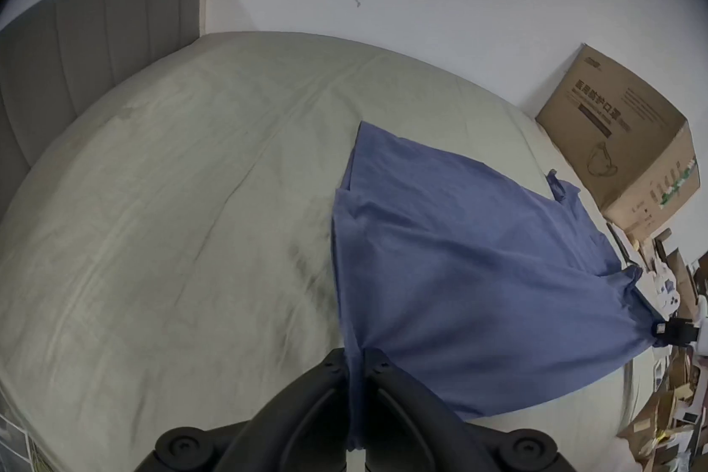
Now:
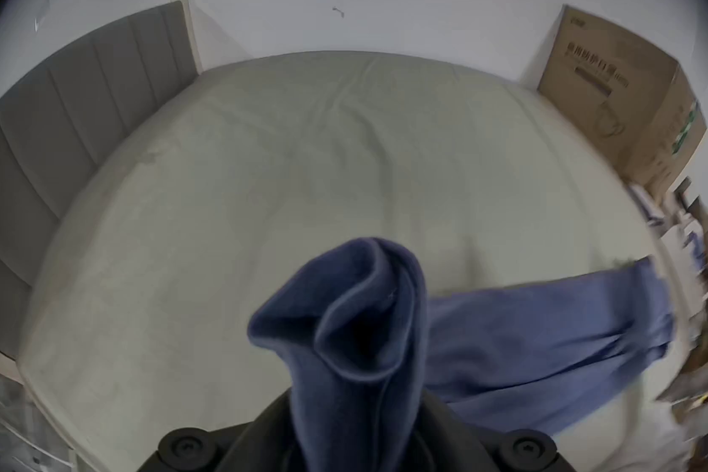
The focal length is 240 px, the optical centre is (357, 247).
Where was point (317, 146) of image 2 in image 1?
[299, 126]
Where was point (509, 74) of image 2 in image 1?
[510, 97]
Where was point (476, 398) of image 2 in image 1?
hidden
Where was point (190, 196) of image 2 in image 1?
[155, 157]
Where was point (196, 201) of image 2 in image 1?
[160, 164]
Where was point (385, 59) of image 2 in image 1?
[390, 56]
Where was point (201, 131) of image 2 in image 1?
[184, 92]
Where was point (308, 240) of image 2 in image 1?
[269, 225]
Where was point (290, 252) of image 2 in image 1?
[247, 235]
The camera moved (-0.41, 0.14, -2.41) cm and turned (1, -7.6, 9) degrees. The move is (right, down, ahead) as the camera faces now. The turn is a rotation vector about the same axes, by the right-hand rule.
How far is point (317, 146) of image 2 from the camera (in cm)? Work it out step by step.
Same point in image 1: (299, 126)
Lens distortion: too large to triangulate
Estimated depth ≈ 32.4 cm
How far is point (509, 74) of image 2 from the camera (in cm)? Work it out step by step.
Same point in image 1: (510, 97)
Lens distortion: too large to triangulate
Estimated depth ≈ 73.5 cm
